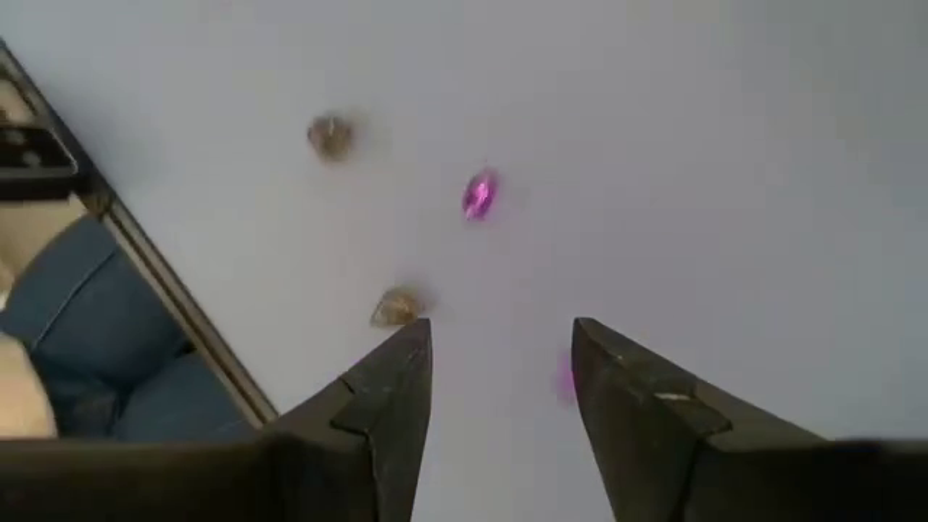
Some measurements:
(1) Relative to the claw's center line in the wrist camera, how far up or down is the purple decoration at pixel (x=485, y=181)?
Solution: 0.4 inches up
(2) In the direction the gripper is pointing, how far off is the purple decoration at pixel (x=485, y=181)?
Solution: 5.2 inches
